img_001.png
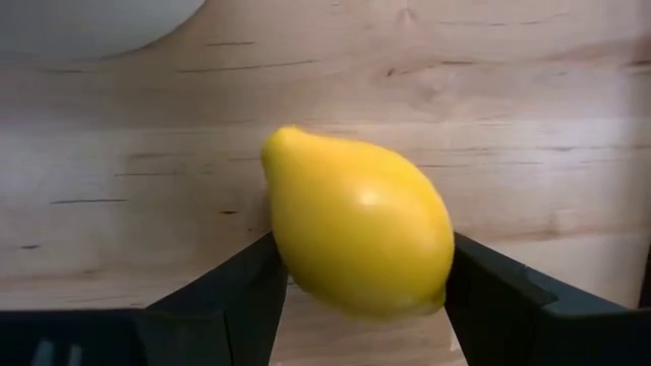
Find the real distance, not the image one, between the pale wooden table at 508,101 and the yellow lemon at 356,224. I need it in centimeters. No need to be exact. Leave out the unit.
7
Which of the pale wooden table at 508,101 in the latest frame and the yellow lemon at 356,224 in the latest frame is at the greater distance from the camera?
pale wooden table
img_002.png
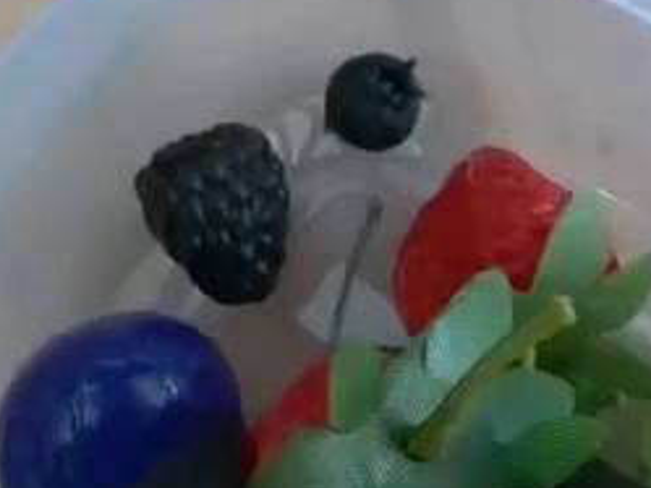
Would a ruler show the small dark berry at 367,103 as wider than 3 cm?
Nope.
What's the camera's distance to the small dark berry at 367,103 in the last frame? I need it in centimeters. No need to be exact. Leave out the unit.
13
